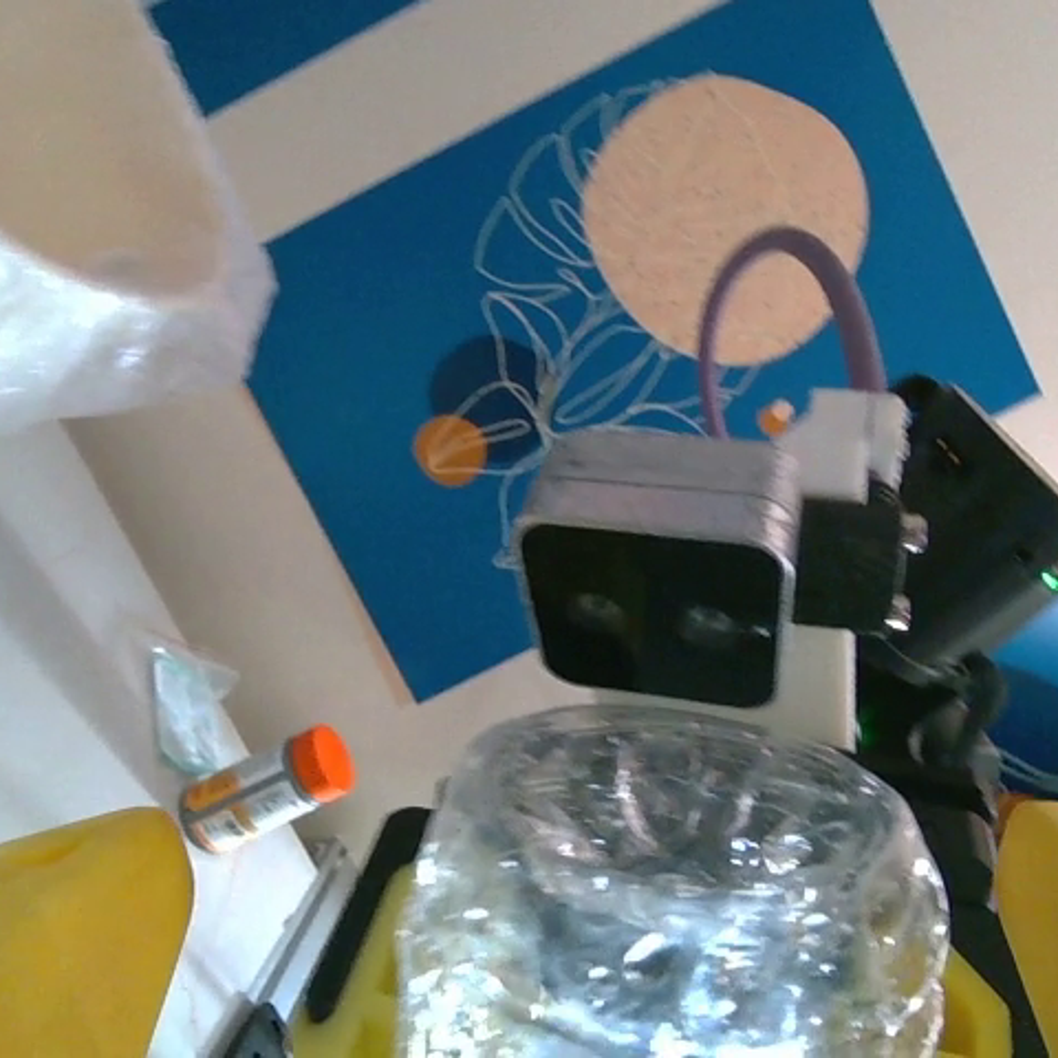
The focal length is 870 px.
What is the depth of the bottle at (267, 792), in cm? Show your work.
Physical size ~ 4.9 cm
Edges: (251, 758), (281, 822)
Apparent size = sqrt((281 - 251)**2 + (822 - 758)**2) = 71 px
Depth = focal length * physical size / apparent size = 870 * 4.9 / 71 = 60.0 cm
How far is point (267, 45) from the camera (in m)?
0.710
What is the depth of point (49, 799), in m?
0.497
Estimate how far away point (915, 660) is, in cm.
21.3
